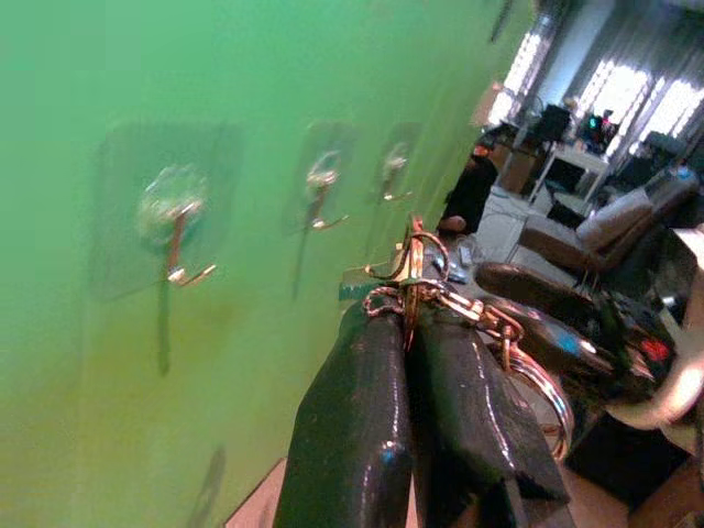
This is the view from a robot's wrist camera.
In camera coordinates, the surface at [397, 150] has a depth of 26.3 centimetres.
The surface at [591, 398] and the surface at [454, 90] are 20.7 centimetres apart.
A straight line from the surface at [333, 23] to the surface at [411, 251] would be 9.3 centimetres long.
